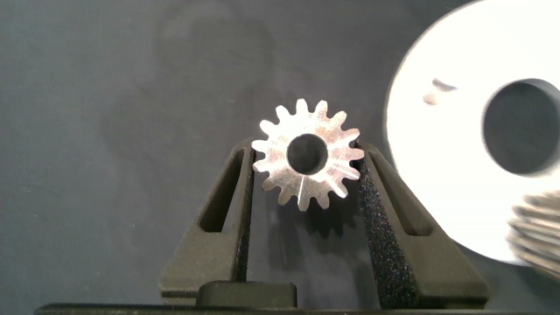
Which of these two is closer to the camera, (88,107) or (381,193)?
(381,193)

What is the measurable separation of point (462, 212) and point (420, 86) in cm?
6.9

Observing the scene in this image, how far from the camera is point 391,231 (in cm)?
7.9

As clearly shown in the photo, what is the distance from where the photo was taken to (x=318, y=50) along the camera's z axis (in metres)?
0.156

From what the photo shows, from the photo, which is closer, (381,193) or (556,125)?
(381,193)

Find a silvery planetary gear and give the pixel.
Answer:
[305, 164]

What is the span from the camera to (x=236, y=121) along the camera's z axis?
15.4cm

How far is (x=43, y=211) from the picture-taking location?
0.508 ft

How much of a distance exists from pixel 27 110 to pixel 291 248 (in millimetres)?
165

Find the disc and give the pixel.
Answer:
(437,175)

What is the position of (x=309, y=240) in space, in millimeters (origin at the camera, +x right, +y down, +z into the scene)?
(16, 44, 151)

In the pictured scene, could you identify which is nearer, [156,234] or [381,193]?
[381,193]

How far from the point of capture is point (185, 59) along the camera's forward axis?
157 mm

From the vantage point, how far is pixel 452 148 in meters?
0.146

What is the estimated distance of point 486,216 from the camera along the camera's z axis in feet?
0.472

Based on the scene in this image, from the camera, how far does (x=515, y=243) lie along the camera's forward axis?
0.143 meters

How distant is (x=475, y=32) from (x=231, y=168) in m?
0.148

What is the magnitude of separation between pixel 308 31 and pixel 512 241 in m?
0.153

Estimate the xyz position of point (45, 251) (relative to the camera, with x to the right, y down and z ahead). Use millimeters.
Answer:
(-128, 52, 154)
